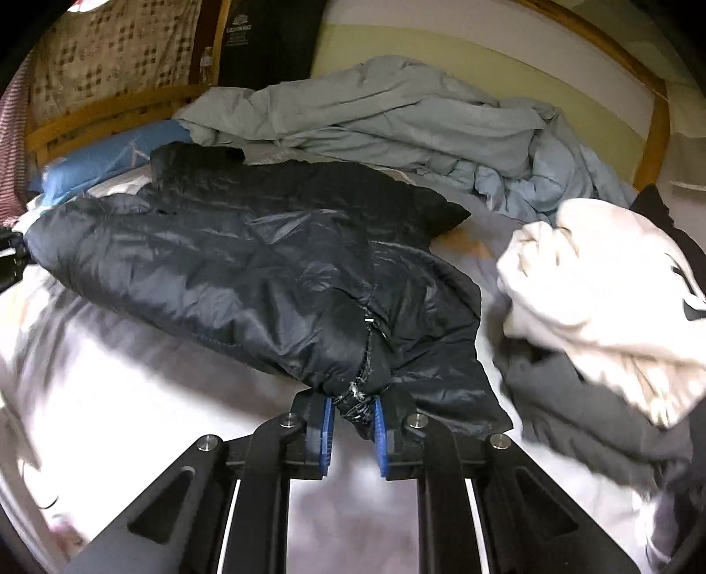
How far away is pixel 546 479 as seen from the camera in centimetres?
4.5

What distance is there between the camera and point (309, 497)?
13.4cm

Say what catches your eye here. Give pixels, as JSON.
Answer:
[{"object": "cream garment", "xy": [605, 287]}]

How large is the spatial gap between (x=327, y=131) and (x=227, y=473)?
812mm

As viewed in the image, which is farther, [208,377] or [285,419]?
[208,377]

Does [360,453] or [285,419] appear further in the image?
[360,453]

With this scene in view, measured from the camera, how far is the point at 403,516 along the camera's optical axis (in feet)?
0.425

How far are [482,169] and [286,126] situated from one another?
1.948 feet

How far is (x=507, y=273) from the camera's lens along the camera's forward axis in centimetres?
21.2

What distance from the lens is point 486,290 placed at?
13.11 inches

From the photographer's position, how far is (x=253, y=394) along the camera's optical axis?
0.580 ft

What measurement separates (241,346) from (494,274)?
1.238ft

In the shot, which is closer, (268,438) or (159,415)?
(268,438)

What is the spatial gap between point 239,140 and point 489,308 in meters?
0.896

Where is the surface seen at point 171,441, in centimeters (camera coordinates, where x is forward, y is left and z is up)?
(13.4, 12.3, -9.8)

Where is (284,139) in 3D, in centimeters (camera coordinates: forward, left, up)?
(73.6, 21.7, 50.1)

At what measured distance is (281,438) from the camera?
2.77 inches

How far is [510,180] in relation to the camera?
634mm
